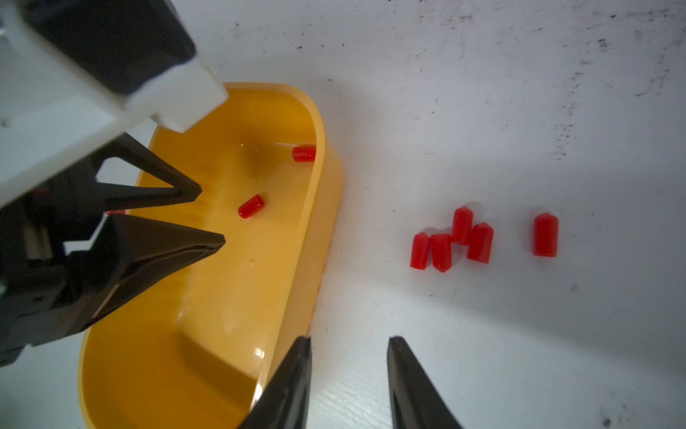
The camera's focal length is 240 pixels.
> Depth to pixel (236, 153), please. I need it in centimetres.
Roughly 24.8cm
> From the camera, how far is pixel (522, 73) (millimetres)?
Roughly 175mm
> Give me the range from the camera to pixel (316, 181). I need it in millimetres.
Roughly 147mm
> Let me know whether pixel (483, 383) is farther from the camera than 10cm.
Yes
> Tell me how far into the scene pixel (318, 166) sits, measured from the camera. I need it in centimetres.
Roughly 14.8cm
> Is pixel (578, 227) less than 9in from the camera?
Yes
